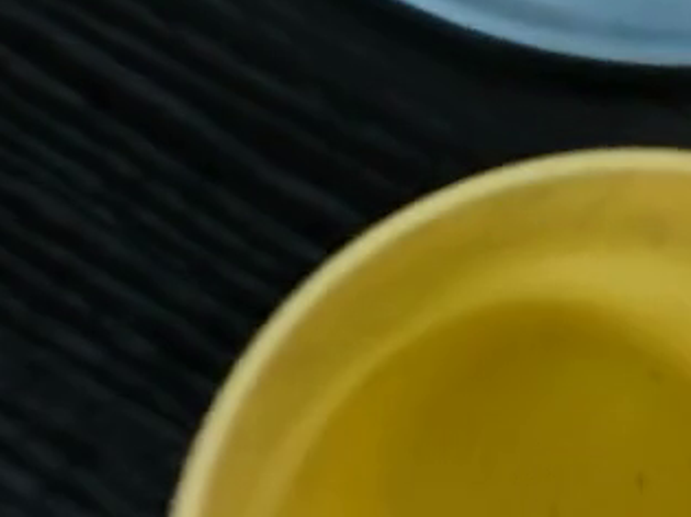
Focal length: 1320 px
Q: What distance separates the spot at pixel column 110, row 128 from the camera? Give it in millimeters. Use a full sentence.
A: In camera coordinates, the spot at pixel column 110, row 128 has a depth of 220 millimeters.
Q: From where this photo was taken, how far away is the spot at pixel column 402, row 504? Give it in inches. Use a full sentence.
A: In camera coordinates, the spot at pixel column 402, row 504 has a depth of 7.9 inches.
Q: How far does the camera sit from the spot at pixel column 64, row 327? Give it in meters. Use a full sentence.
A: The range from the camera to the spot at pixel column 64, row 327 is 0.217 meters.
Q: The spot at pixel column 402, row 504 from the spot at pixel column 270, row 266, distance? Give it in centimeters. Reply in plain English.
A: Straight-line distance, the spot at pixel column 402, row 504 to the spot at pixel column 270, row 266: 4.5 centimeters.
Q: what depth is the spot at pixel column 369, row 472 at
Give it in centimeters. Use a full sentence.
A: The spot at pixel column 369, row 472 sits 19.7 centimeters from the camera.
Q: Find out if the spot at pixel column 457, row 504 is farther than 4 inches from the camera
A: Yes.
